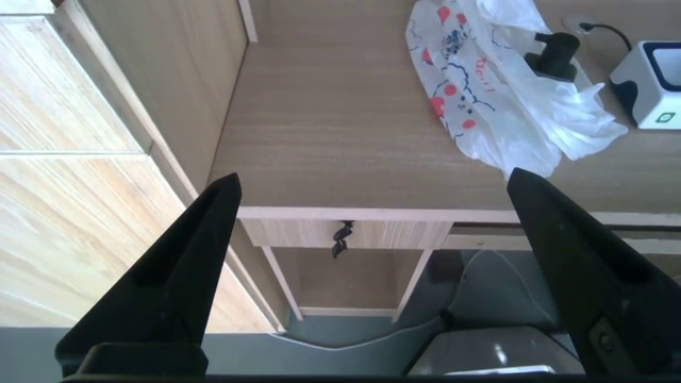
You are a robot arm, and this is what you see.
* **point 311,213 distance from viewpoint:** 419 millimeters
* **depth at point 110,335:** 72 millimeters
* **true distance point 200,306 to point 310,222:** 362 millimeters
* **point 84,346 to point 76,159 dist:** 322 millimeters
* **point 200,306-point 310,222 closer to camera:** point 200,306
